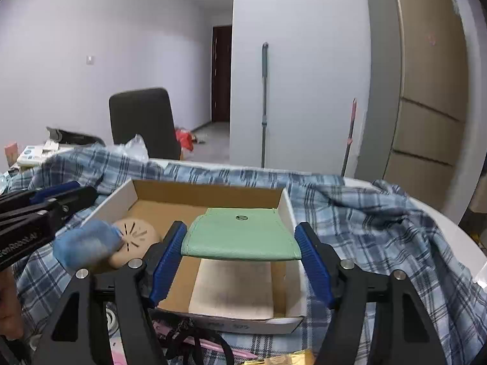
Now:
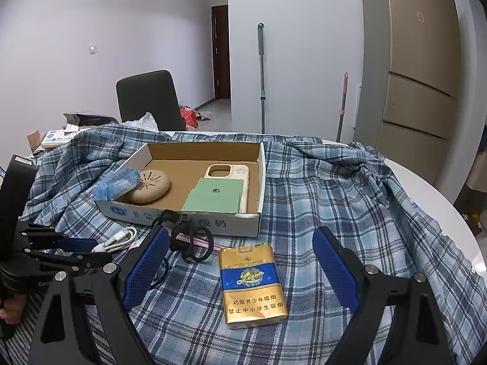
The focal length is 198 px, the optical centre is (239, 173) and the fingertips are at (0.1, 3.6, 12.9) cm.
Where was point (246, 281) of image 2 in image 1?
out of view
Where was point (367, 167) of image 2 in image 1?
[411, 219]
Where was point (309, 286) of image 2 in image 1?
out of view
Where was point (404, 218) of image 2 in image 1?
[448, 278]
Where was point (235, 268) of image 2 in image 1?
out of view
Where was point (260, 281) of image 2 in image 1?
out of view
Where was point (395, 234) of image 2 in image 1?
[441, 299]
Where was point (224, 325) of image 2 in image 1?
out of view
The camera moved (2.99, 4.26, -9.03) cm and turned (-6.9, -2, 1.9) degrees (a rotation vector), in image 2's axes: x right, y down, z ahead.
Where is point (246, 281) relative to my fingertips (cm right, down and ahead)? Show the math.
Match in image 1: out of view, so can't triangulate
Estimated depth ~ 16.3 cm
Right of the camera ~ 0.7 cm
Down from the camera ~ 9.9 cm
From the fingertips = (right, down, depth) - fingertips = (0.7, 9.9, 16.3) - (0.1, 3.6, 12.9) = (0.6, 6.3, 3.4) cm
Between the fingers? no
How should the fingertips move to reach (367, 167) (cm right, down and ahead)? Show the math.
Match in image 1: (411, 219)
Lens distortion: too large to triangulate
Estimated depth ~ 26.9 cm
Right of the camera ~ 20.8 cm
Down from the camera ~ -1.0 cm
From the fingertips = (right, down, depth) - fingertips = (20.8, -1.0, 26.9) - (0.1, 3.6, 12.9) = (20.7, -4.6, 14.0) cm
Between the fingers? no
